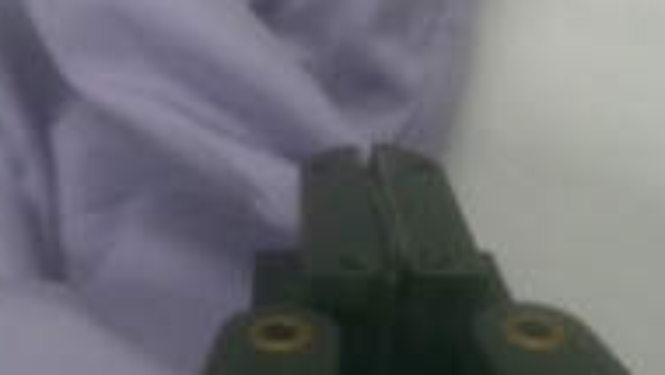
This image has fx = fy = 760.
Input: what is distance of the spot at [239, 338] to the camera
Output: The spot at [239, 338] sits about 2.8 in away.
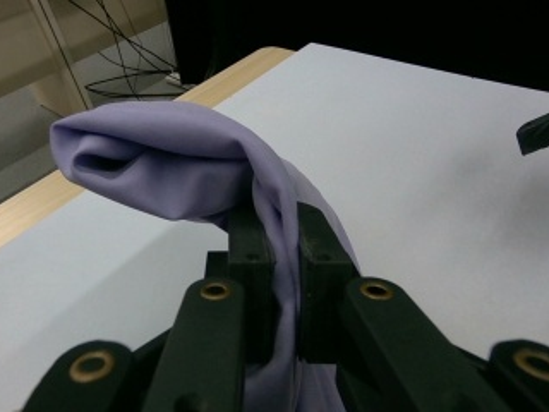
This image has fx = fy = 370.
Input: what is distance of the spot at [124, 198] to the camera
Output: The spot at [124, 198] sits about 4.1 in away.
